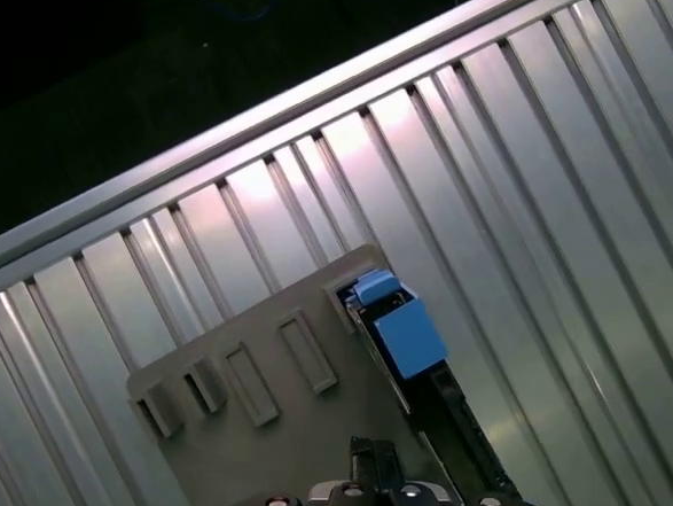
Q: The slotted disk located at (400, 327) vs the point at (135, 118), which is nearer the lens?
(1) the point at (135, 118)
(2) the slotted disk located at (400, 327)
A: 2
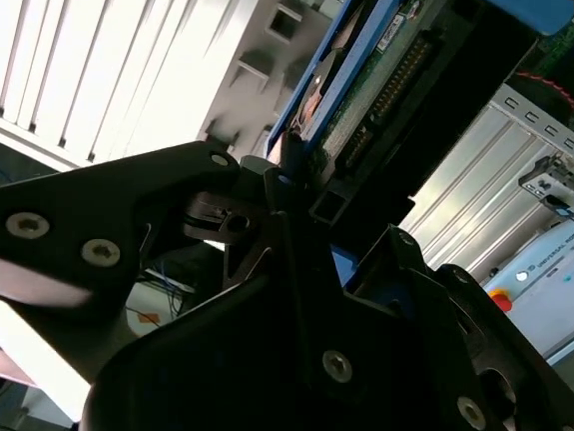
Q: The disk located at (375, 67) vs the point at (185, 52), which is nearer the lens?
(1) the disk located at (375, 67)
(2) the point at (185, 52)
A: 1
